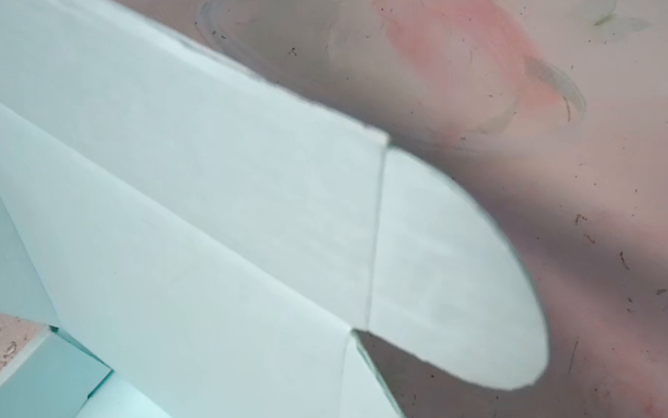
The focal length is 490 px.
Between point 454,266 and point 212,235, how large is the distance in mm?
60

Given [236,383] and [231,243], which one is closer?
[231,243]

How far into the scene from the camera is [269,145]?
0.089 m

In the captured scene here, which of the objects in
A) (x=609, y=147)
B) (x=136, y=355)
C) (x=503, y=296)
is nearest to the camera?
(x=503, y=296)

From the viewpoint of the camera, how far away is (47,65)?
0.412 ft

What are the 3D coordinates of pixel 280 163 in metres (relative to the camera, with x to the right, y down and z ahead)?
(-0.008, -0.006, 0.089)

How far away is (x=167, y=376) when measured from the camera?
0.169 meters

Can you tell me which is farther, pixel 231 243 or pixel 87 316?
pixel 87 316

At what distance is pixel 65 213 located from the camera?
0.528 feet

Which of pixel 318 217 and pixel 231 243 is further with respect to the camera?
pixel 231 243

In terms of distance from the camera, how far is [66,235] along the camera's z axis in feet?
0.555

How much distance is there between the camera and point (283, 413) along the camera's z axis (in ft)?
0.414

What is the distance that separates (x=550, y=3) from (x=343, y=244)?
0.325 meters

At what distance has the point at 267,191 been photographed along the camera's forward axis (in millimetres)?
94

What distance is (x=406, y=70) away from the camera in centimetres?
33.5

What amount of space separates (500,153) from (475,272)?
0.227 m

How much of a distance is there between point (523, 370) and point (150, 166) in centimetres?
8.9

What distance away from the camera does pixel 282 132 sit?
86mm

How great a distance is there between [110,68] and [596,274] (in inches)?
8.56

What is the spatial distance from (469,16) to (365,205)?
0.310 metres

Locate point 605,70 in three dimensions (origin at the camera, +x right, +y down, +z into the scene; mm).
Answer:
(168, -78, 303)

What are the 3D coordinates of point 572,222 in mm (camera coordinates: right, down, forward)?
(127, 6, 249)

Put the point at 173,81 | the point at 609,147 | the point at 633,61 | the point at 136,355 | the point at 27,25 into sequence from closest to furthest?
the point at 173,81, the point at 27,25, the point at 136,355, the point at 609,147, the point at 633,61
